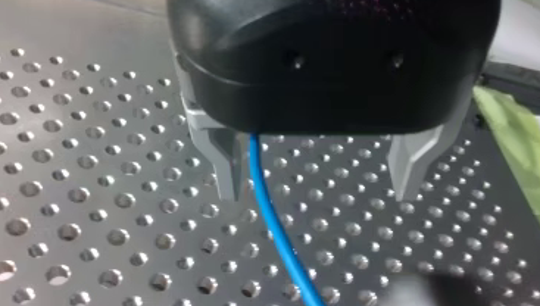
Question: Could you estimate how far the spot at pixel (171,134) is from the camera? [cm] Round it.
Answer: 25 cm

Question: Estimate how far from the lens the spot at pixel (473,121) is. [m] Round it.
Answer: 0.35 m

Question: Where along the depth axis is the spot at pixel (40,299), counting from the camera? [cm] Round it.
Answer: 18 cm

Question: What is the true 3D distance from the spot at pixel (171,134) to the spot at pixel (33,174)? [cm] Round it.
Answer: 7 cm

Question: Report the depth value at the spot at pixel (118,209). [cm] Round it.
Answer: 21 cm

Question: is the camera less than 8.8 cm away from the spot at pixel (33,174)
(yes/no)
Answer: No

